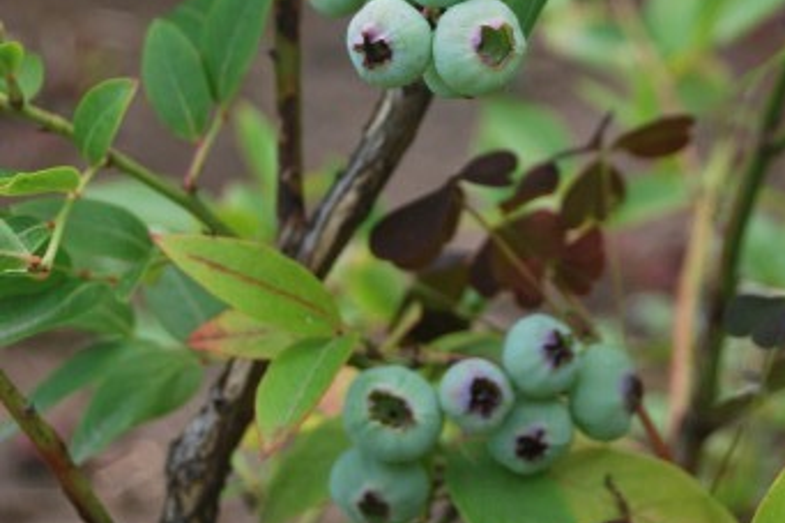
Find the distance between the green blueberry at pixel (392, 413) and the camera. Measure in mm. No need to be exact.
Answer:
373 millimeters
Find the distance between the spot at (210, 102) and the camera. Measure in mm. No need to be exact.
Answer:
404 millimeters
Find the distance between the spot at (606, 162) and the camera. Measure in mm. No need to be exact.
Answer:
432 millimeters
